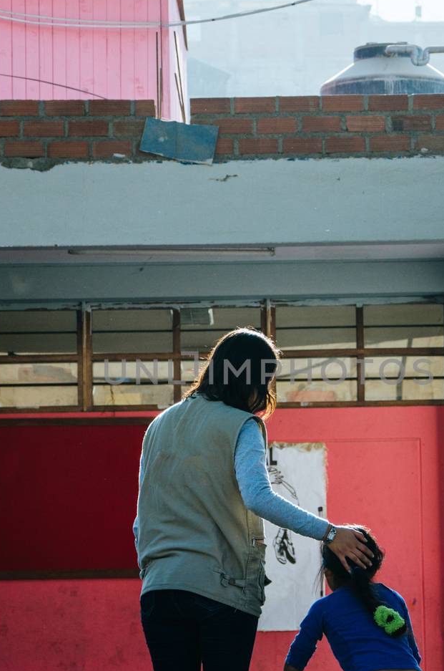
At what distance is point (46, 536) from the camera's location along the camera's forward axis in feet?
27.9

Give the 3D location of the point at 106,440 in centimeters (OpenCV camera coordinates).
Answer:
(-78, 70, 856)

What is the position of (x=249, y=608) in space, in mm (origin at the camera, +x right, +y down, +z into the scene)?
(89, 868, 4014)

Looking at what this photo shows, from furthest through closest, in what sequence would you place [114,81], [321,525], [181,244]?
[114,81] > [181,244] > [321,525]

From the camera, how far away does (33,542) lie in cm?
848

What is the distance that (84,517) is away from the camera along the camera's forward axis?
27.9 ft

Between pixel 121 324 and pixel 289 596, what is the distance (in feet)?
7.13

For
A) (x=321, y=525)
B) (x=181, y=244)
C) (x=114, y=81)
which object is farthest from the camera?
(x=114, y=81)

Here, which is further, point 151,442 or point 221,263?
point 221,263

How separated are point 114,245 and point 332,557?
12.9ft

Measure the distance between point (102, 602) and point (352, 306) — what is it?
2620mm

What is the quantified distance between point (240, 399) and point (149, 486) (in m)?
0.41

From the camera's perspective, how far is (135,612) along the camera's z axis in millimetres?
8402

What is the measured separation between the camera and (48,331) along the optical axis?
8.71 meters

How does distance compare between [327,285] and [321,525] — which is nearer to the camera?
[321,525]

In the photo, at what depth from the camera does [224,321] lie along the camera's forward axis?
8705mm

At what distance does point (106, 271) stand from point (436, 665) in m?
3.43

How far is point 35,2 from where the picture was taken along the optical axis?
14.0 meters

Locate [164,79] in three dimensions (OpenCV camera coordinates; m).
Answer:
(-0.58, -2.59, 12.97)

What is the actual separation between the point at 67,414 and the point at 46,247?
1.37 meters

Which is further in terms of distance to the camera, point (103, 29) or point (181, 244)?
point (103, 29)

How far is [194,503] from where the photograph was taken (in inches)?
161

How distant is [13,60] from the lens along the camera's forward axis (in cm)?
1393
